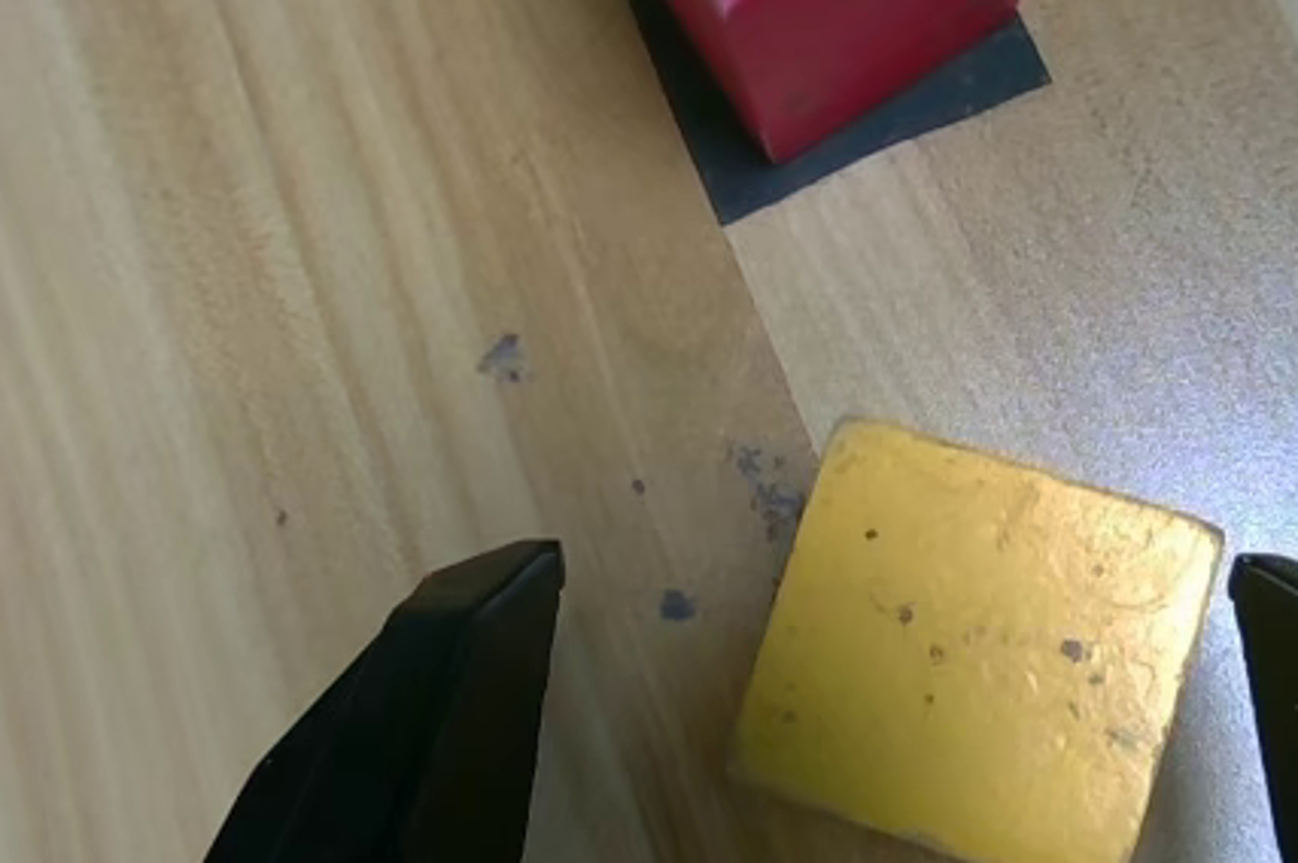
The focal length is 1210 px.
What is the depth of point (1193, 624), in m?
0.114
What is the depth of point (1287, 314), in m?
0.155
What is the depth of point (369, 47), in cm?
18.1
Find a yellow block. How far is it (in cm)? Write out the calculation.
Position in the image: (986, 621)
Edges: (779, 597), (1169, 716)
Apparent span = √((1169 - 779)² + (716 - 597)²) = 408 px
Actual span ≈ 3.9 cm
Depth = focal length · actual span / apparent span = 1210 · 3.9 / 408 = 11.6 cm
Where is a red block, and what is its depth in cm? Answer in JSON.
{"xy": [810, 41], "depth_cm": 14.6}
